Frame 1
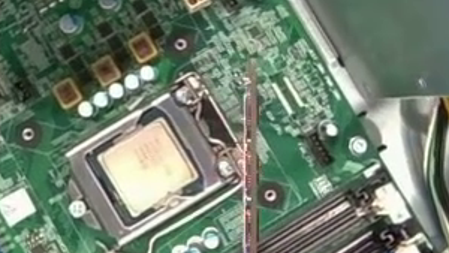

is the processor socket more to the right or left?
left
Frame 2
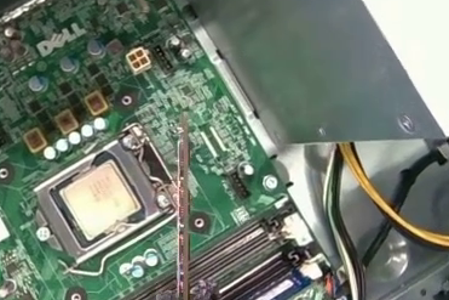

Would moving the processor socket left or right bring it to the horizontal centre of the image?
right
